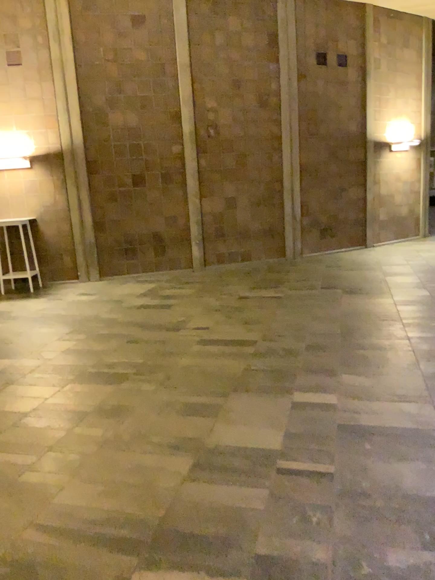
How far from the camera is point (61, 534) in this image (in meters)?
2.14

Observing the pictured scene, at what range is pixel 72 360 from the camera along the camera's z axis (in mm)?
4473

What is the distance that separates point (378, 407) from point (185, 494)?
4.75 feet

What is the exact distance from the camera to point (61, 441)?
2.96 metres

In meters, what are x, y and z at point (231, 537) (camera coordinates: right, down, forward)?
(0.06, 1.09, 2.08)

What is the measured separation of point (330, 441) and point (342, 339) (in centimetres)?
187

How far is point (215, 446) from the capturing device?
2.80m

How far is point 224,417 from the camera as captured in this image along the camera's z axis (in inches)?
125

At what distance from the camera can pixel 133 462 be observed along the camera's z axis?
2.68 m

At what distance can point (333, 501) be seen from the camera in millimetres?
2262

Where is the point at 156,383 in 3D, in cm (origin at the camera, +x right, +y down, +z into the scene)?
(-48, 79, 383)

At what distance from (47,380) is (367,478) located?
268cm

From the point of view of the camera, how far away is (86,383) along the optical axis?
390 cm

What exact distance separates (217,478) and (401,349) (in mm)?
2369

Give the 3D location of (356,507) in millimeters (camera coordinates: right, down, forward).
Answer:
(636, 1024, 2205)

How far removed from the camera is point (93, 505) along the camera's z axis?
7.64 ft

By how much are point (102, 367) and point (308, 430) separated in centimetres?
206
